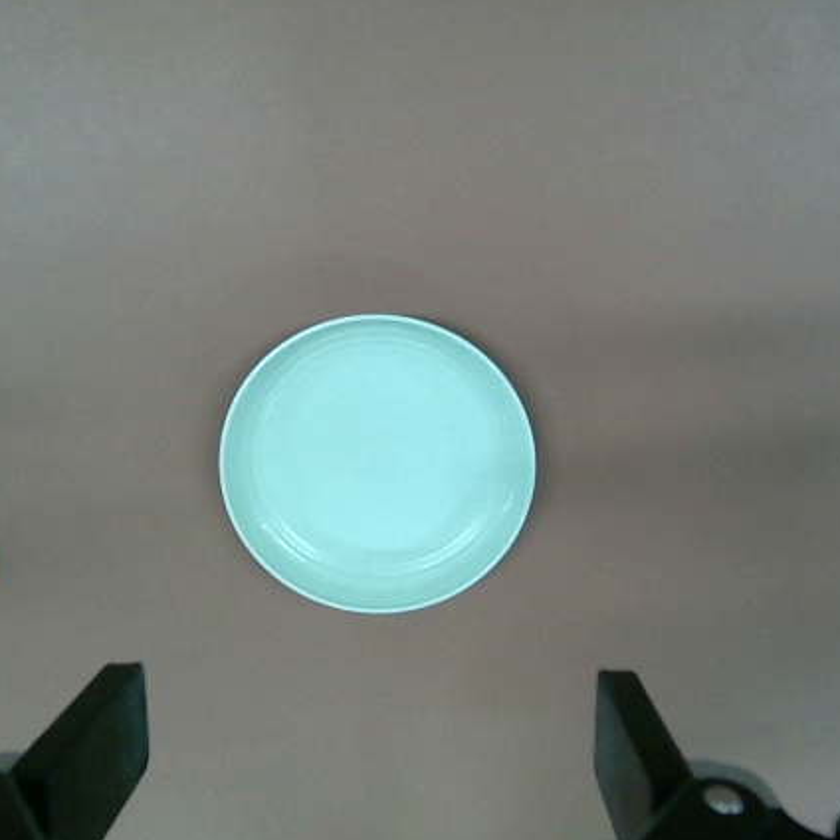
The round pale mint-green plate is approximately 197 mm in width.
